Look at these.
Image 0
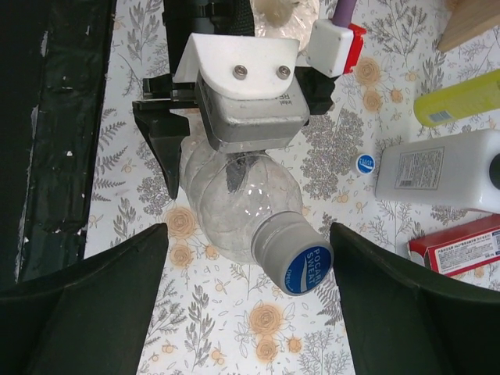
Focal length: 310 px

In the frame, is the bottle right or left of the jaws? right
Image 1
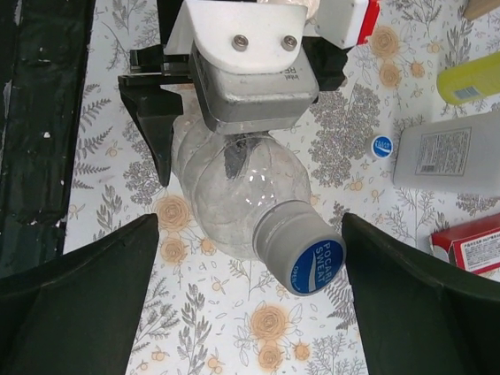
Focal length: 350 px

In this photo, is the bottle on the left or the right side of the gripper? right
